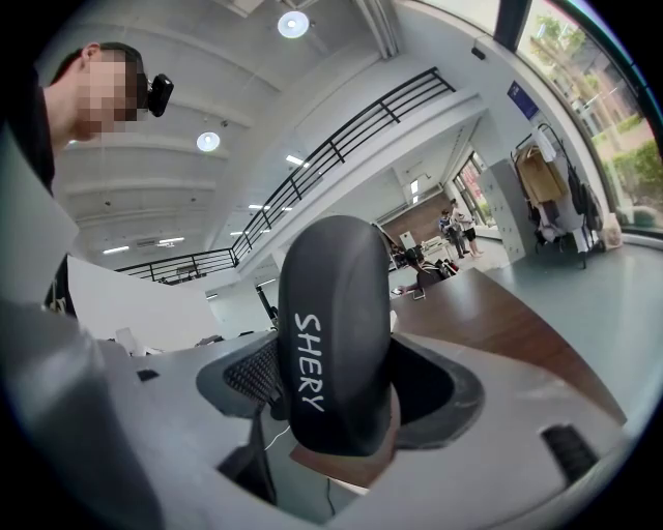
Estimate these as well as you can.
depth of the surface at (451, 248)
14.0 ft

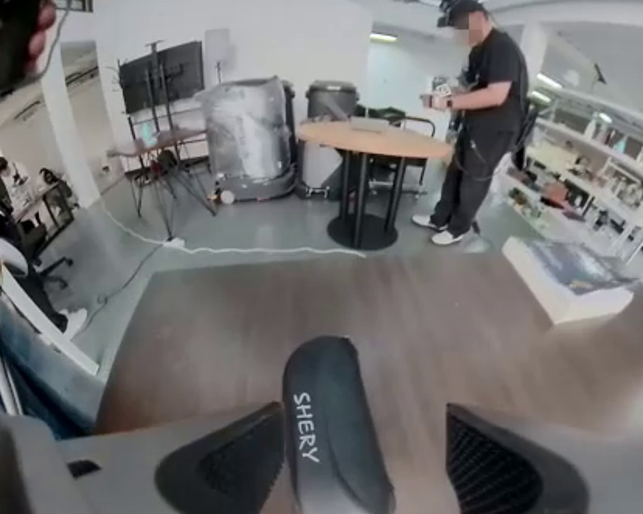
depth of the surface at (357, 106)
8.6 ft

